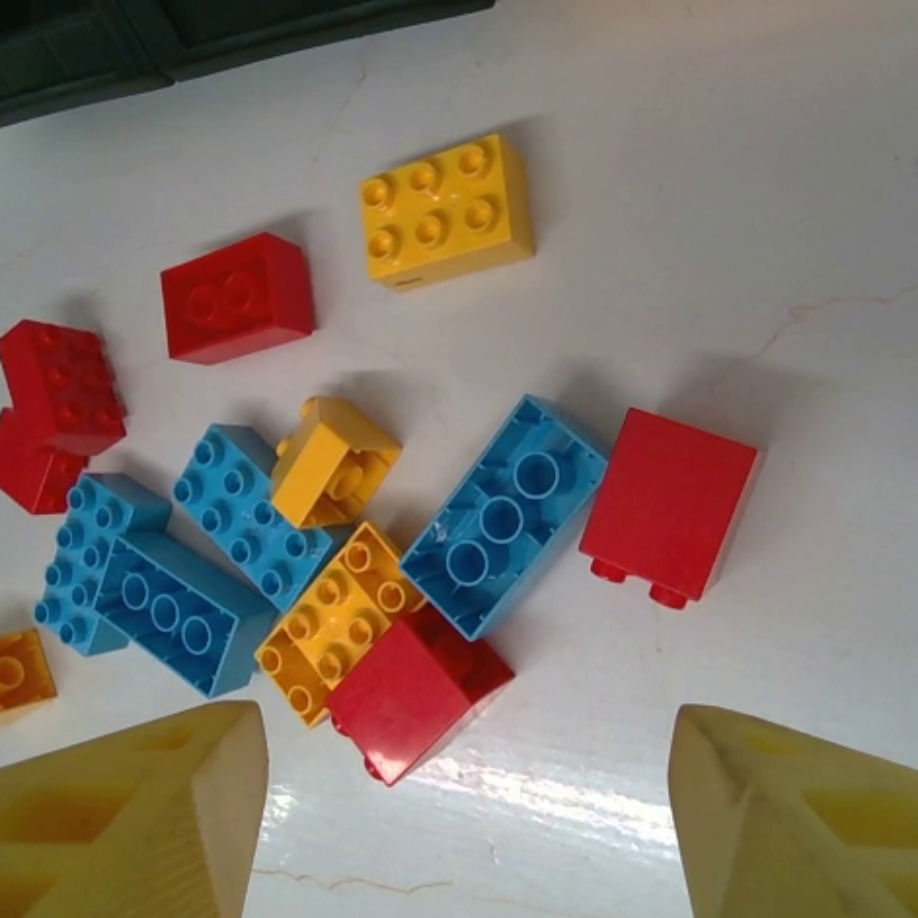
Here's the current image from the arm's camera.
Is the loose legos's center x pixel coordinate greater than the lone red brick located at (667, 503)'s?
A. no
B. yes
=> A
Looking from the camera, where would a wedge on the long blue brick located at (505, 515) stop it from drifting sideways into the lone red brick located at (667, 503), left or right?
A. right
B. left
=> A
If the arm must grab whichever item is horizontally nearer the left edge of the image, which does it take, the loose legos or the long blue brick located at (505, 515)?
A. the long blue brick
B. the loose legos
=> B
